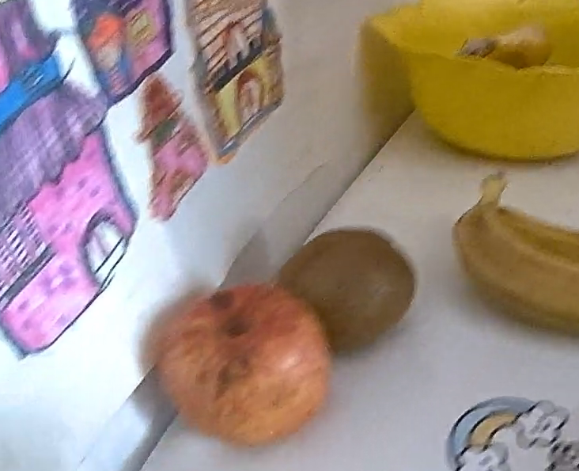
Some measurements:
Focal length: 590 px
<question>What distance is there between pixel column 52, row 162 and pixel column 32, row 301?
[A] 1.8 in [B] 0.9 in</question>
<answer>A</answer>
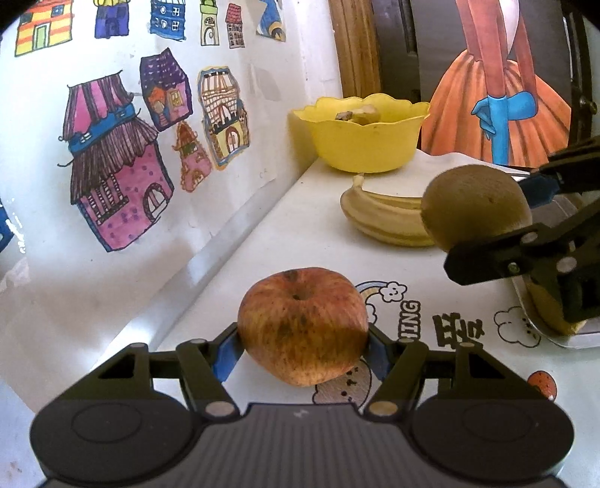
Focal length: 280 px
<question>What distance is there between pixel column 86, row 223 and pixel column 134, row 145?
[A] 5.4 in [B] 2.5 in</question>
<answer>B</answer>
